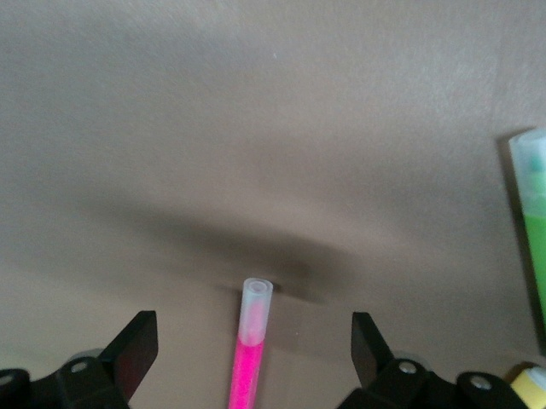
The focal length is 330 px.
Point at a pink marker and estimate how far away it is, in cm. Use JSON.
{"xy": [257, 289], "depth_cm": 17.8}
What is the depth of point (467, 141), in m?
0.141
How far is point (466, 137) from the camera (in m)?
0.140
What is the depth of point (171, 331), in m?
0.199
